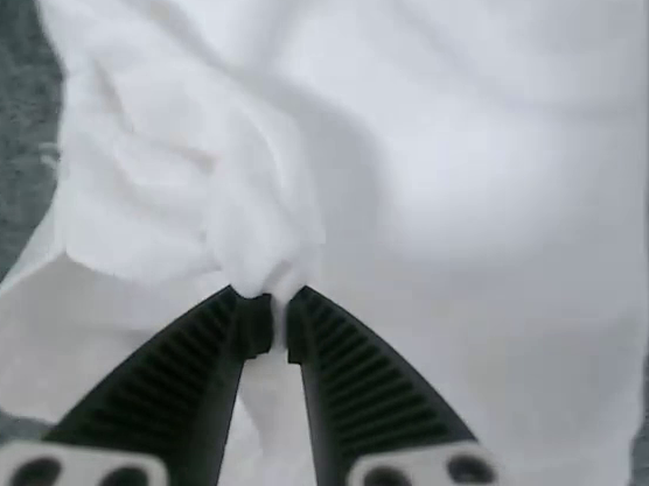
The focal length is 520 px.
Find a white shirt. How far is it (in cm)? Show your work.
Location: (452, 101)
Edge pixels: (50, 206), (648, 206)
Span in the image = 648 - 50 = 598 px
True span ~ 16.2 cm
Distance = focal length * true span / span in the image = 520 * 16.2 / 598 = 14.1 cm
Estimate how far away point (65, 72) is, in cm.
13.6
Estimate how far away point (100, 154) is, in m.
0.139
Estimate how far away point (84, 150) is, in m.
0.139
